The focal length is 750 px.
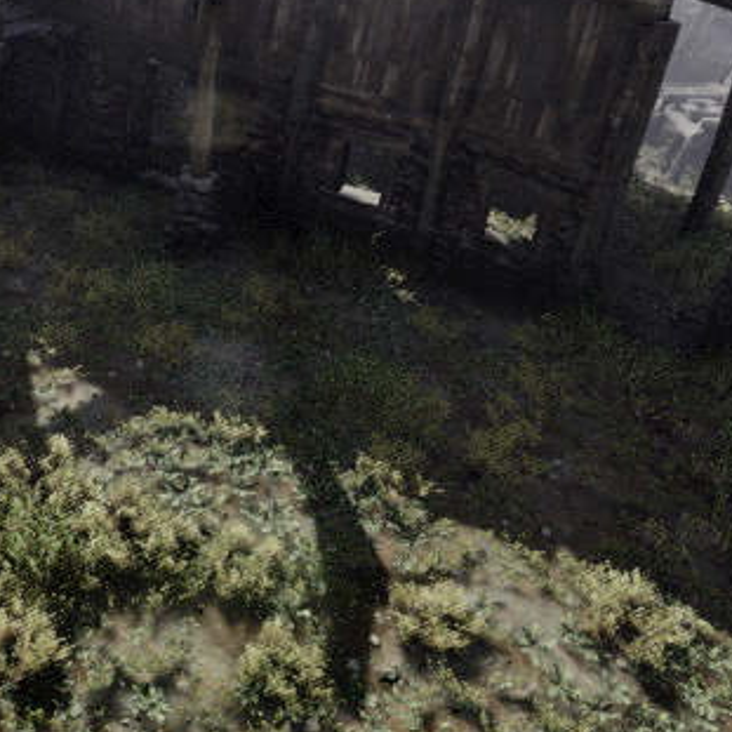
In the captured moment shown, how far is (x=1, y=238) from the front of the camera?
10680 millimetres

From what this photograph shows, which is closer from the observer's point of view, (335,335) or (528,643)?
(528,643)

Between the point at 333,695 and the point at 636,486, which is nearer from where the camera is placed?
the point at 333,695

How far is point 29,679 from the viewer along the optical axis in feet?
18.8

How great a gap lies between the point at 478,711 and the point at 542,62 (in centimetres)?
845

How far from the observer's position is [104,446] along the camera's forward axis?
791cm

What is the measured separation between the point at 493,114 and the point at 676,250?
4.86 metres

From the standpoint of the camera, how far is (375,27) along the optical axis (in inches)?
445

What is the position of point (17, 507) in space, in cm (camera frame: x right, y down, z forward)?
(-311, 127, 660)

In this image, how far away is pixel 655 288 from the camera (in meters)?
14.1

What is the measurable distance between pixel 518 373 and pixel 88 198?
25.3 feet

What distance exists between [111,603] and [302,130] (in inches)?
331

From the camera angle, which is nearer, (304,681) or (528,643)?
(304,681)

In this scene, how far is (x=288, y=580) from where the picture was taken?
688 centimetres

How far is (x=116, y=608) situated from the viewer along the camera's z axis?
6483 mm

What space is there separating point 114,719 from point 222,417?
132 inches

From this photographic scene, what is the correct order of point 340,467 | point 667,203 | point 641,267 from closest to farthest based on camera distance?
point 340,467, point 641,267, point 667,203

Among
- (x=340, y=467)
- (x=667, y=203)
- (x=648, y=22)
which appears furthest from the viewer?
(x=667, y=203)

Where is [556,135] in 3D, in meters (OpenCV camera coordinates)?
(2.78, -3.45, 11.46)

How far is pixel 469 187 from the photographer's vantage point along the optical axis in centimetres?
1218

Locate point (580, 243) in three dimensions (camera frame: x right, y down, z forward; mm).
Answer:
(3169, -1929, 12098)

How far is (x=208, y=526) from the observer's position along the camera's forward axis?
731 centimetres

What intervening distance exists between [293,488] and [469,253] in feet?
19.9
